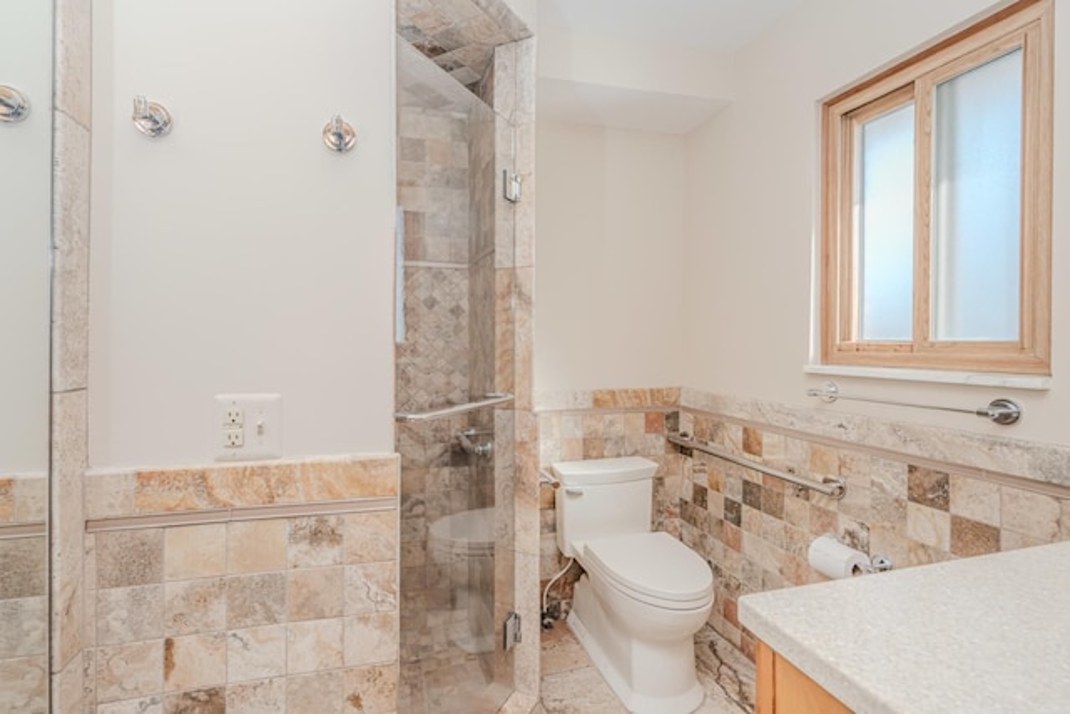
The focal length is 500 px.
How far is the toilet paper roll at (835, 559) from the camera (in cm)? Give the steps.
Endpoints: (810, 542), (868, 573)
Actual span ≈ 20.4 cm
Span in the image = sqrt((868 - 810)^2 + (573 - 542)^2) = 66 px
Distance = focal length * actual span / span in the image = 500 * 20.4 / 66 = 154.5 cm
